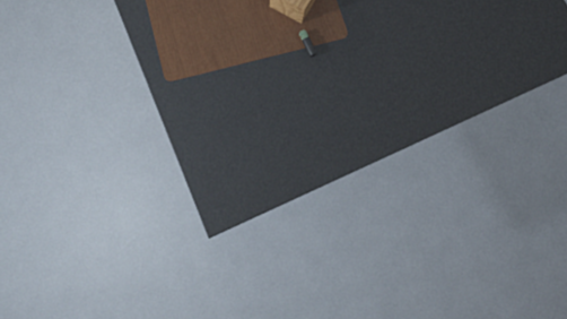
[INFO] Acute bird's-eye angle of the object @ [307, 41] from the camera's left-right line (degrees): 65
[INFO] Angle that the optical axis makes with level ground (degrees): 81
